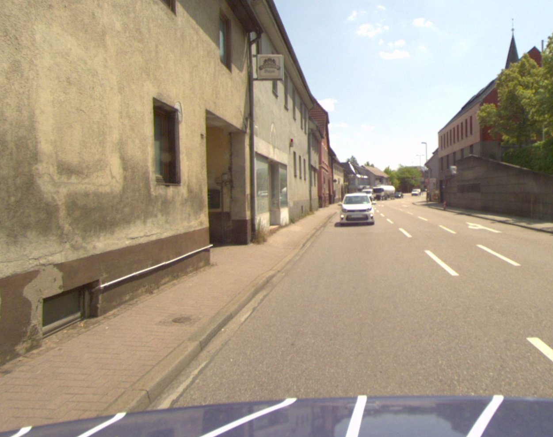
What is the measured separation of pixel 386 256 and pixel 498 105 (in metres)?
23.1

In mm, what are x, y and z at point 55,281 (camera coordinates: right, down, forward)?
(-1973, 570, 4362)

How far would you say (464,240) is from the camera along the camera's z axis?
11.5 metres

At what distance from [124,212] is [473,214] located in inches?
869

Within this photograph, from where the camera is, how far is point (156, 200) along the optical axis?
247 inches

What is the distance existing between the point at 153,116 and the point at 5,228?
10.5 feet

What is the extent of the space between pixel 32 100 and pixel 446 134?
50064mm

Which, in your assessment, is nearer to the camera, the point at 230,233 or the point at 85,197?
the point at 85,197

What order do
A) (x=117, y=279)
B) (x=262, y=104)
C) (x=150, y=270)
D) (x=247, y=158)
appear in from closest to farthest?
1. (x=117, y=279)
2. (x=150, y=270)
3. (x=247, y=158)
4. (x=262, y=104)

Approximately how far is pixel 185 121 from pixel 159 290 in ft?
9.31

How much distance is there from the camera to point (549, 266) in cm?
734

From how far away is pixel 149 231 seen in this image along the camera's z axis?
609cm

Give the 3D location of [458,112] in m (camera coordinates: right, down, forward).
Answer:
(23.71, -13.68, 47.78)

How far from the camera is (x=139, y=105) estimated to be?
583cm

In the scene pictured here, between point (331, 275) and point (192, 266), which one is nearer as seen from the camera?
point (192, 266)

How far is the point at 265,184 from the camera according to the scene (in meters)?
13.8

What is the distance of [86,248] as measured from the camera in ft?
15.8

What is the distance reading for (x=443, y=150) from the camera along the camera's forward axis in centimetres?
4832

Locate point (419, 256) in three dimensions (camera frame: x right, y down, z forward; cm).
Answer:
(363, 95, 962)

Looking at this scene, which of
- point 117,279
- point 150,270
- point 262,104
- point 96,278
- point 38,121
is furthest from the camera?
point 262,104

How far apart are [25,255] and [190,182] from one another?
365cm

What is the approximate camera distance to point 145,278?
596 centimetres

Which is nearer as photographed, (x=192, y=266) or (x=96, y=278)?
(x=96, y=278)
